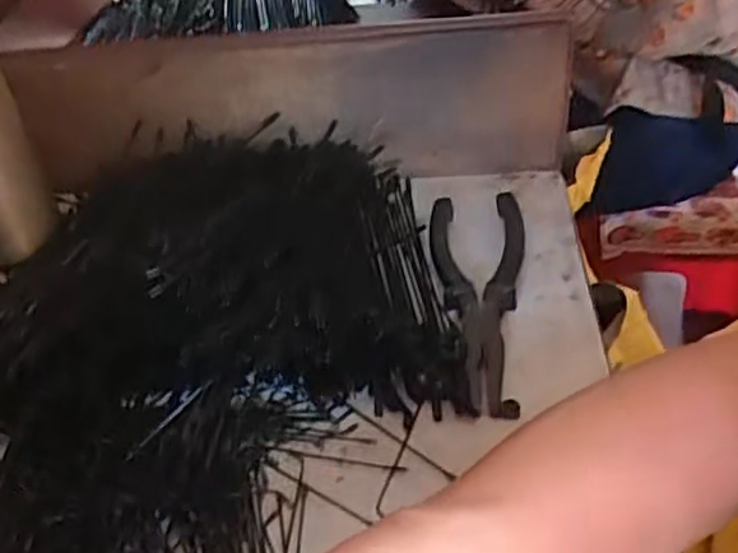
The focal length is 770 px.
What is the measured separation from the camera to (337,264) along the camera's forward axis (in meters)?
0.467

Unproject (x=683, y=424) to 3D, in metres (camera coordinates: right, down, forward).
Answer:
(0.119, 0.056, 0.297)

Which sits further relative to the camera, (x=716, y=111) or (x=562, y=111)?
(x=716, y=111)

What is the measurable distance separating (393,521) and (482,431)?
0.150m

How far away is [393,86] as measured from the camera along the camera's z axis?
21.18 inches

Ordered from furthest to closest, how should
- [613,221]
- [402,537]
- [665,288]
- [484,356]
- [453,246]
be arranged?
1. [665,288]
2. [613,221]
3. [453,246]
4. [484,356]
5. [402,537]

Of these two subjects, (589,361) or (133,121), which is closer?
(589,361)

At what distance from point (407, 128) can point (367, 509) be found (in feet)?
0.961

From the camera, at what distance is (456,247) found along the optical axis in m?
0.509

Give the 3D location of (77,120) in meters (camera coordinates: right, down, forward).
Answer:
(-0.217, -0.116, 0.560)

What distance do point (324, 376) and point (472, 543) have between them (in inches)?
7.01

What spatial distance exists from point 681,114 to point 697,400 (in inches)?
24.87

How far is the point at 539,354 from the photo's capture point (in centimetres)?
43.2

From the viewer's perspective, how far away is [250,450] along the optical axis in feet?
1.288

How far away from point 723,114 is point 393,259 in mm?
557

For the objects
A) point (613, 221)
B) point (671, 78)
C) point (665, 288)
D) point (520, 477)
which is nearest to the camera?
point (520, 477)

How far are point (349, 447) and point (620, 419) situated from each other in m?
0.142

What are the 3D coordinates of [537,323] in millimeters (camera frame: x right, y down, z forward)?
(97, 27, 450)

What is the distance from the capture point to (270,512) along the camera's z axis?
14.40 inches

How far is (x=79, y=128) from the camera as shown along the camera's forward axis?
22.22 inches

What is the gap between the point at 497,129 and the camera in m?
0.558

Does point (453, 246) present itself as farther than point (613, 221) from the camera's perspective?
No

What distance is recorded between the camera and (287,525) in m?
0.362
